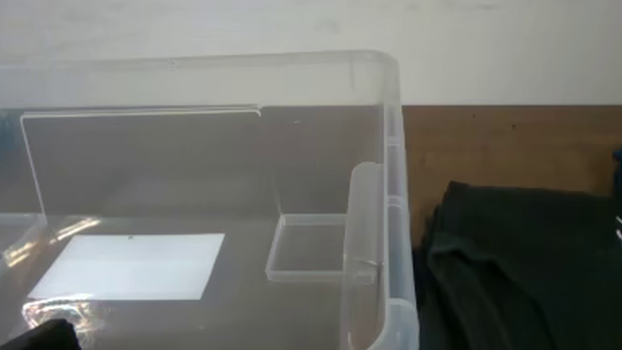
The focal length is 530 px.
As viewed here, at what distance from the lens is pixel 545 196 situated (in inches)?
14.36

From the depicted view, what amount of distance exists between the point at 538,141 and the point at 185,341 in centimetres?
38.7

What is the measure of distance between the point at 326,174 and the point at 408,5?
10.35 inches

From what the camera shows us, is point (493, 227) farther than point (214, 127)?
No

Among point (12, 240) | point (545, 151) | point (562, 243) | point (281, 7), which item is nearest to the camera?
point (562, 243)

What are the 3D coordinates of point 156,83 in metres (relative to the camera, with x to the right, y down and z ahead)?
(-0.113, -0.067, 0.386)

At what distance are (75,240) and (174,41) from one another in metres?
0.291

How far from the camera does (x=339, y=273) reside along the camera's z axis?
37.3 cm

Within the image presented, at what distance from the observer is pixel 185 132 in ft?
1.319

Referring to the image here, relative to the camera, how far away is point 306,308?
1.137 ft

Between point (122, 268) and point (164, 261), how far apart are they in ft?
0.099

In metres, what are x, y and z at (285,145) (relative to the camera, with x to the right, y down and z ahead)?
(-0.018, -0.023, 0.396)

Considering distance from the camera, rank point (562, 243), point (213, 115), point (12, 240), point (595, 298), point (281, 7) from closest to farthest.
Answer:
point (595, 298)
point (562, 243)
point (213, 115)
point (12, 240)
point (281, 7)

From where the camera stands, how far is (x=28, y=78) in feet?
1.325

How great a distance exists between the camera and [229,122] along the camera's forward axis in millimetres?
392

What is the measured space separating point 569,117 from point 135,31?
20.03 inches

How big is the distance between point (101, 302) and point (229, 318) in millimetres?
93

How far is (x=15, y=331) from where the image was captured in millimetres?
348

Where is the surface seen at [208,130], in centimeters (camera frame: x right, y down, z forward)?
(-7.7, -3.4, 39.8)

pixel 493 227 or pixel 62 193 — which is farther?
pixel 62 193

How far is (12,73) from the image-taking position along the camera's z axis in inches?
15.97

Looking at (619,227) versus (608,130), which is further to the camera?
(608,130)

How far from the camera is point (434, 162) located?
0.499 metres
